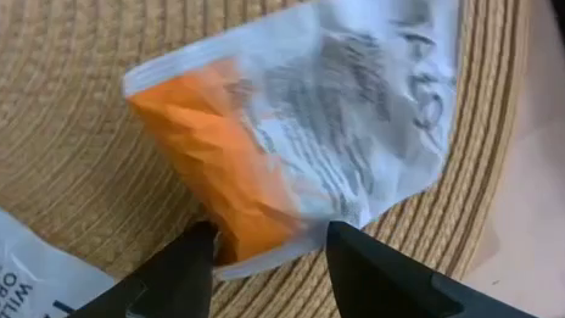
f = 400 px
[INFO] the white-and-orange tea sachet @ (297, 117) observed depth: 11 cm
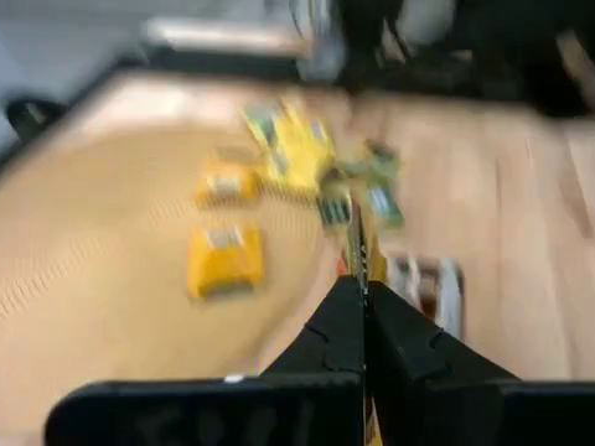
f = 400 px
[INFO] point (579, 269) observed depth: 33 cm
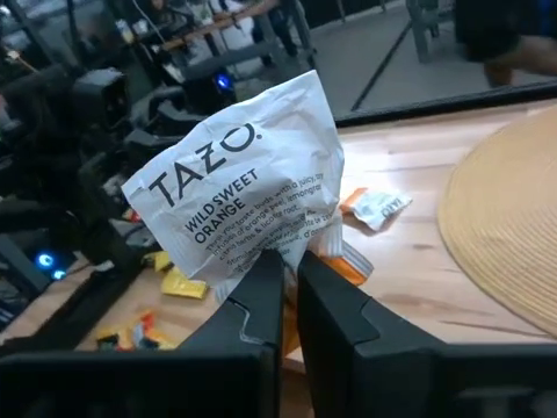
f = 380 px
[INFO] point (296, 318) observed depth: 10 cm
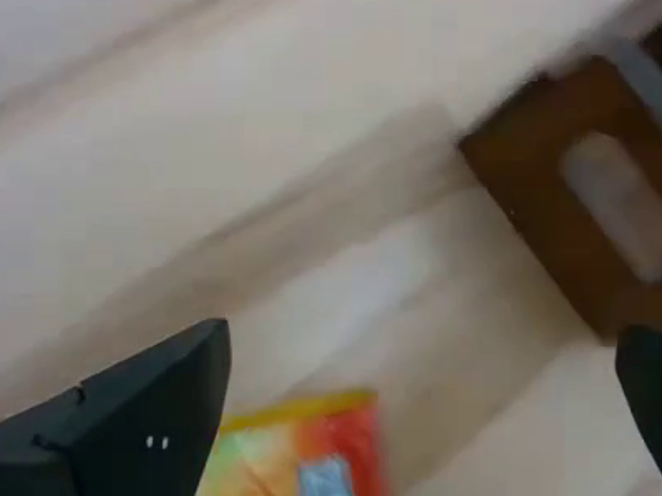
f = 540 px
[INFO] the orange sachet @ (304, 471) observed depth: 14 cm
